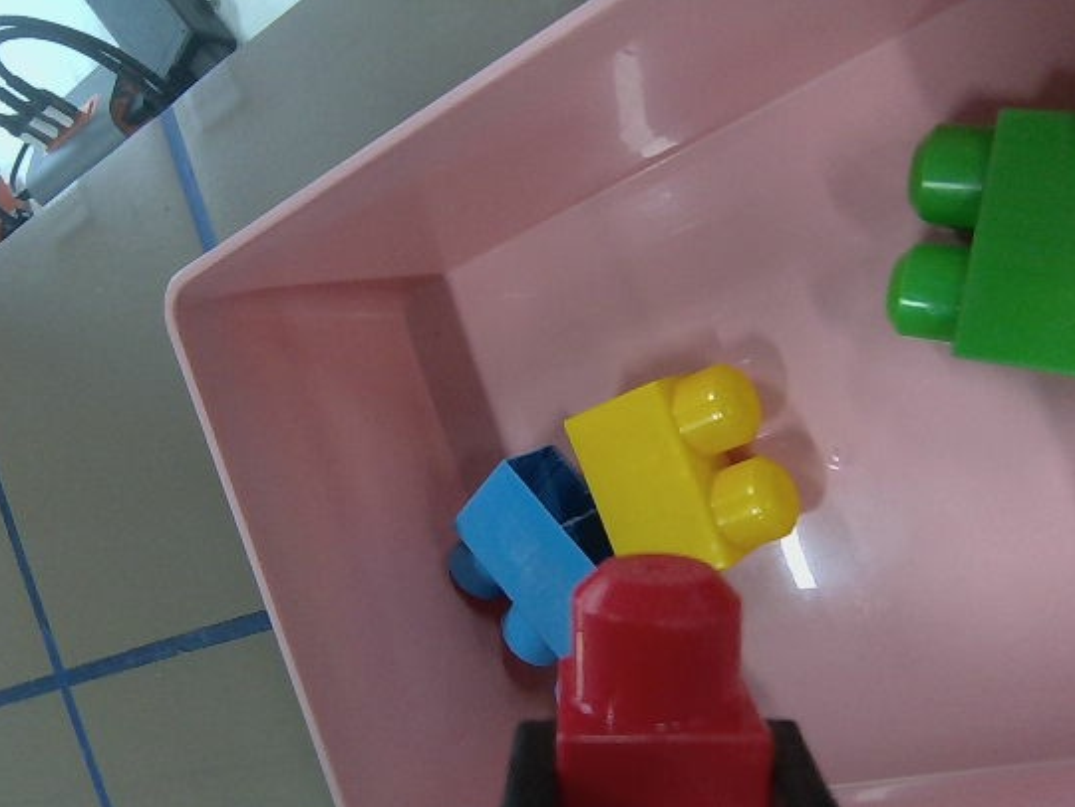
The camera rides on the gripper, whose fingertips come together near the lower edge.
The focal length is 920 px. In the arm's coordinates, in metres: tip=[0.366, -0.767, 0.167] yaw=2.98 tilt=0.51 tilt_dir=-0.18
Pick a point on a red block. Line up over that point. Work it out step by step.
Red block: at (666, 750)
Spot straight below the gripper: (656, 776)
Gap right in the picture ≈ 0.012 m
Gap up in the picture ≈ 0.016 m
Picture right, in the arm's axes = (cos(yaw), sin(yaw)) = (cos(2.98), sin(2.98)) = (-0.987, 0.161)
Picture up, in the arm's axes = (-sin(yaw), cos(yaw)) = (-0.161, -0.987)
Move = gap right * picture right + gap up * picture up = 0.012 * (-0.987, 0.161) + 0.016 * (-0.161, -0.987) = (-0.014, -0.014) m
New position = tip + move = (0.366, -0.767) + (-0.014, -0.014) = (0.352, -0.781) m
Distance to move = sqrt((-0.014)^2 + (-0.014)^2) = 0.01980 m
Already lined up (within 0.02 m)? 0.01980 < 0.02, so yes
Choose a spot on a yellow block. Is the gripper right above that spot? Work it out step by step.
Yellow block: at (652, 448)
Spot straight below the gripper: (656, 776)
Gap right in the picture ≈ -0.059 m
Gap up in the picture ≈ 0.042 m
Picture right, in the arm's axes = (cos(yaw), sin(yaw)) = (cos(2.98), sin(2.98)) = (-0.987, 0.161)
Picture up, in the arm's axes = (-sin(yaw), cos(yaw)) = (-0.161, -0.987)
Move = gap right * picture right + gap up * picture up = -0.059 * (-0.987, 0.161) + 0.042 * (-0.161, -0.987) = (0.051, -0.051) m
New position = tip + move = (0.366, -0.767) + (0.051, -0.051) = (0.417, -0.818) m
Distance to move = sqrt(0.051^2 + (-0.051)^2) = 0.072 m
Lined up (within 0.02 m)? 0.072 >= 0.02, so no
